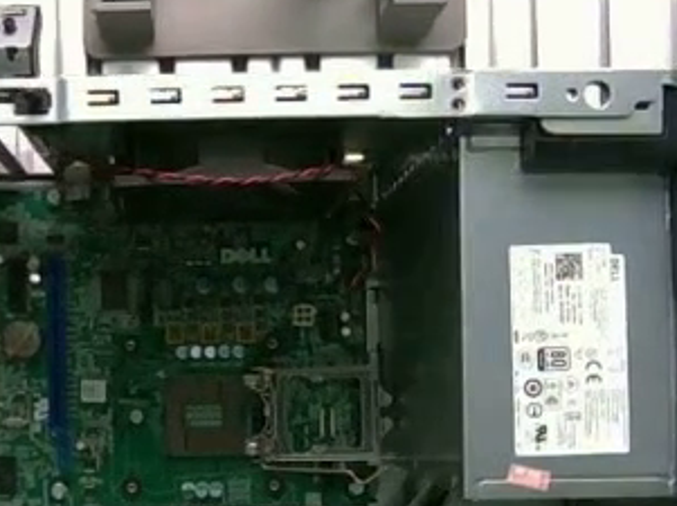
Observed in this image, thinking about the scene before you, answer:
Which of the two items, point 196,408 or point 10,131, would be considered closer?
point 10,131

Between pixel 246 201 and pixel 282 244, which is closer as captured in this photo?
pixel 246 201

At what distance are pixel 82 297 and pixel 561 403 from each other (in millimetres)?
246

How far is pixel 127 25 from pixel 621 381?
0.962 ft

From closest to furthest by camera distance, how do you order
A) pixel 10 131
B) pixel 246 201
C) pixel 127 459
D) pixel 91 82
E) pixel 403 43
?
pixel 91 82
pixel 10 131
pixel 246 201
pixel 127 459
pixel 403 43

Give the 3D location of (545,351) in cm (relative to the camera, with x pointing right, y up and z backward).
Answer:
(7.5, -3.7, -34.2)

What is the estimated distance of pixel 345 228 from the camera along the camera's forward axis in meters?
0.479

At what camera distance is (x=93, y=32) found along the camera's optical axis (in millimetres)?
482

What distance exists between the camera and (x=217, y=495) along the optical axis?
1.462 ft

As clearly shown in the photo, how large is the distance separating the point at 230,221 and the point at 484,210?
163 mm

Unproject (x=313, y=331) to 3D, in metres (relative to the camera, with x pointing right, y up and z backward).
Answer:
(-0.013, -0.041, -0.470)

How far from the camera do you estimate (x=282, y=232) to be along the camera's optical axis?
474mm

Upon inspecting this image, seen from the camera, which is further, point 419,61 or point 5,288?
point 419,61

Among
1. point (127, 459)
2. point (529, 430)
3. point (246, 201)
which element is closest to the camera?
point (529, 430)

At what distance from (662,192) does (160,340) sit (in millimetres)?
242

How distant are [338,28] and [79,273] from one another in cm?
19.2

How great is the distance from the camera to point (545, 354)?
1.121ft

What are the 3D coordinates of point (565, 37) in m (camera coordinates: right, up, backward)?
(0.120, 0.115, -0.530)

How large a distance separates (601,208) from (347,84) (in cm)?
10.5

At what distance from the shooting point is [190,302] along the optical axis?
0.462 m

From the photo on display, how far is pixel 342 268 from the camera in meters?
0.477

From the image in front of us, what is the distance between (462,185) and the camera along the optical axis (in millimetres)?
345

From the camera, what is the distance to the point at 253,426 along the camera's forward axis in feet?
1.507
